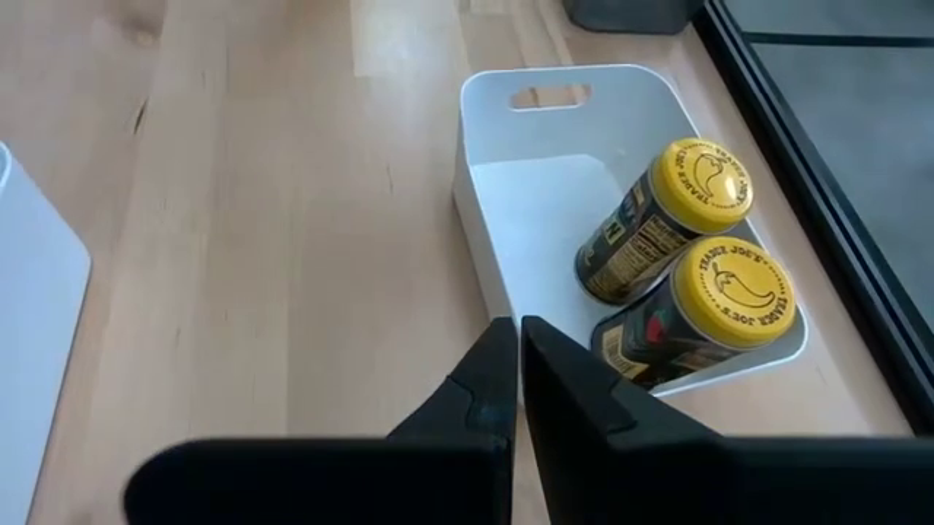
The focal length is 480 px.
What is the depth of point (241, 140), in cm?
32.2
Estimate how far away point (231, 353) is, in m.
0.257
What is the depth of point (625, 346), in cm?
24.7
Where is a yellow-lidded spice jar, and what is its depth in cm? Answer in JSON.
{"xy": [689, 197], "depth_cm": 21.3}
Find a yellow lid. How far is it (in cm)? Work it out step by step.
Location: (734, 293)
Edges: (690, 249), (778, 336)
Size in pixels = √((778 - 690)² + (336 - 249)²) = 124 px
Actual size ≈ 4.7 cm
Distance from the camera = focal length · actual size / size in pixels = 480 · 4.7 / 124 = 18.2 cm
